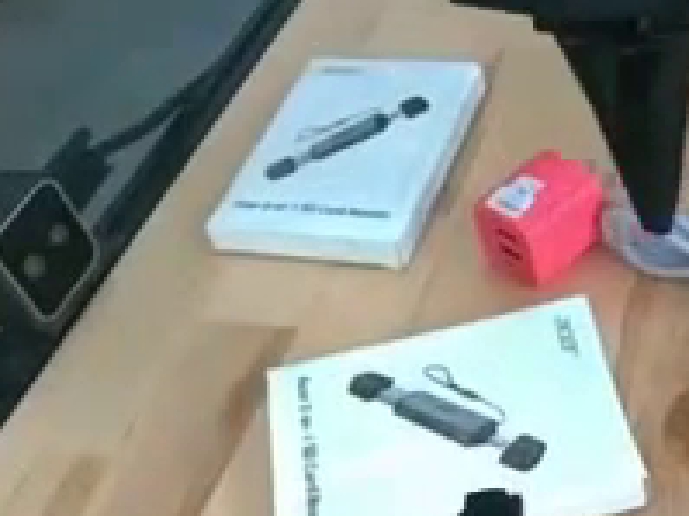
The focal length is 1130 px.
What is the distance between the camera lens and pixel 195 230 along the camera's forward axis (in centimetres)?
50.0

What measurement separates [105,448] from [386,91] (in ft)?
0.652

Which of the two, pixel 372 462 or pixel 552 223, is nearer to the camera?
pixel 372 462

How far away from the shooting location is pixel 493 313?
42.1 cm

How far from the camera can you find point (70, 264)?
47.2cm

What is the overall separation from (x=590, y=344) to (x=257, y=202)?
0.532 ft

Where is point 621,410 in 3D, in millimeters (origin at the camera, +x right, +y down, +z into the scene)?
(94, 52, 373)

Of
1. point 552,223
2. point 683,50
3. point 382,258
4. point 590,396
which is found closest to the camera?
point 683,50

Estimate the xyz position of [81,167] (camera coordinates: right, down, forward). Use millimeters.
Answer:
(-102, -35, 490)

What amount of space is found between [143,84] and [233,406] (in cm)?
186.9

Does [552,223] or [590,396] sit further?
[552,223]

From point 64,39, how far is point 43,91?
177 mm

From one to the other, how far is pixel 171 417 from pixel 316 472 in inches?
3.00

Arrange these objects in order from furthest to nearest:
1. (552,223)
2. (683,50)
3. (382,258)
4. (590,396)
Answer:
(382,258) → (552,223) → (590,396) → (683,50)

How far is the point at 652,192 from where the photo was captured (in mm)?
334

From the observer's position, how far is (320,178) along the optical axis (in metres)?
0.481

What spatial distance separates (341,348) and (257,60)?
21.0 centimetres

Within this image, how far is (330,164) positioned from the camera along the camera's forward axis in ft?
1.596

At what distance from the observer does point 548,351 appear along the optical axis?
38.0cm

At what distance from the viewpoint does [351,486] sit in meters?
0.362

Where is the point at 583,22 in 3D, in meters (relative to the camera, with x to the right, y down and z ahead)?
(0.066, -0.065, 0.307)

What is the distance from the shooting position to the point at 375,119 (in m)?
0.500
